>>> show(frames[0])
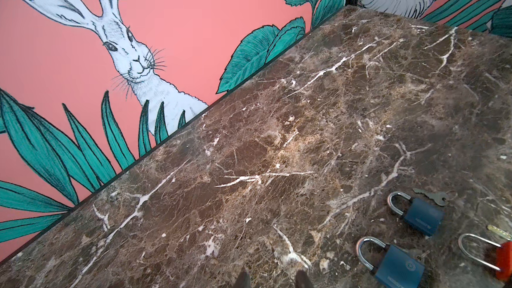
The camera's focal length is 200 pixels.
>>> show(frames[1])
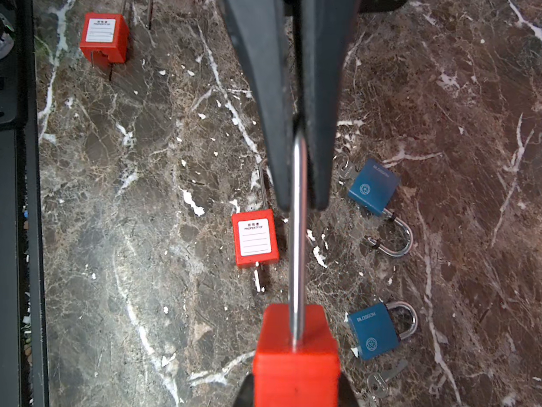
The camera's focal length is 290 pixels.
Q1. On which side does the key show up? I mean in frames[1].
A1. right

